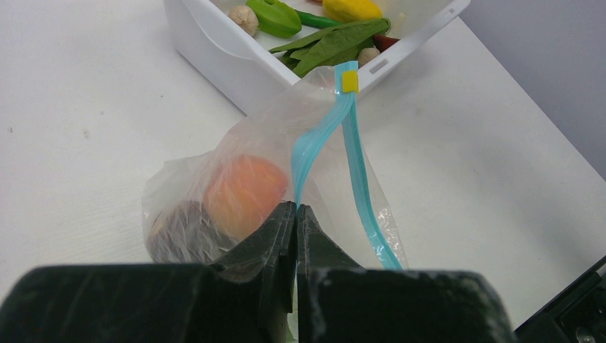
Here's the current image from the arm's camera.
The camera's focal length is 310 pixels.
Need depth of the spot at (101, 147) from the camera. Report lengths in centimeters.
Close to 36.4 cm.
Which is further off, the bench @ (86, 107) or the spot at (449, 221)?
The spot at (449, 221) sits farther back.
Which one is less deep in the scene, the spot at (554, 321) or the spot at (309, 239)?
That would be the spot at (309, 239).
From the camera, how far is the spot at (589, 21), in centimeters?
Roughly 60.2 cm.
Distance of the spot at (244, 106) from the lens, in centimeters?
That's 41.7 cm.
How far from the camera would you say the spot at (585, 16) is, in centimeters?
I'd estimate 60.4 cm.
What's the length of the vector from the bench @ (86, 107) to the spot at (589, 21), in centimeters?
Roughly 88.1 cm.
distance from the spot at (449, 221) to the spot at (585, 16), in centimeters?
It's about 53.0 cm.
